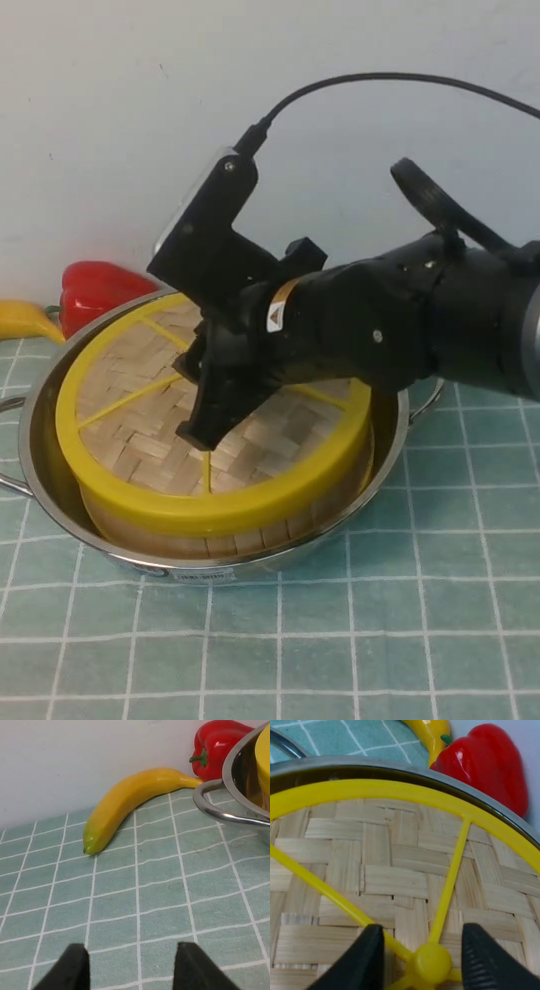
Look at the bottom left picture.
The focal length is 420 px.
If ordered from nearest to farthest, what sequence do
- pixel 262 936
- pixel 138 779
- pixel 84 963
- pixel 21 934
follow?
pixel 84 963, pixel 262 936, pixel 21 934, pixel 138 779

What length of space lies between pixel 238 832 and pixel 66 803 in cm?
27.1

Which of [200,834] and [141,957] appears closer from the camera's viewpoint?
[141,957]

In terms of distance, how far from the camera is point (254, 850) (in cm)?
41.8

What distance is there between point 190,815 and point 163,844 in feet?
0.202

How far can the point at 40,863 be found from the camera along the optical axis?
1.683 feet

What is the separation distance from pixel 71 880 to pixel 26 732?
220mm

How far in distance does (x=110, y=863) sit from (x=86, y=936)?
0.113m

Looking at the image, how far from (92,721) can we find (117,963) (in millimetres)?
335

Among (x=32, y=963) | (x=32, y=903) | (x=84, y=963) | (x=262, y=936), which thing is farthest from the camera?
(x=32, y=903)

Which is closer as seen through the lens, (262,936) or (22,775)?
(262,936)

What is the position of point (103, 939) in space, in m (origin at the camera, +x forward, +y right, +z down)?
(0.370, -0.028, 0.075)

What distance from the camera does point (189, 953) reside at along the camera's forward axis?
0.346ft

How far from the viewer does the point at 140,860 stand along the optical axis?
46.0 cm

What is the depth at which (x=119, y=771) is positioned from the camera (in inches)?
23.21

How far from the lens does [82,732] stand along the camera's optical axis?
0.556 meters

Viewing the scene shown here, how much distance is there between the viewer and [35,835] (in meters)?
0.583

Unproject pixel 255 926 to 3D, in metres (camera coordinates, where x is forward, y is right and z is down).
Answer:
(0.337, 0.096, 0.057)

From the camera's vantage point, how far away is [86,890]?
0.441 m

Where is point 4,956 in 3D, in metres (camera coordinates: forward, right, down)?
(0.387, -0.122, 0.095)

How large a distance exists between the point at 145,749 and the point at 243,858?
0.770 feet

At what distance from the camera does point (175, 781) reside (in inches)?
22.48

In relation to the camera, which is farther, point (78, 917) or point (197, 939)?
point (78, 917)
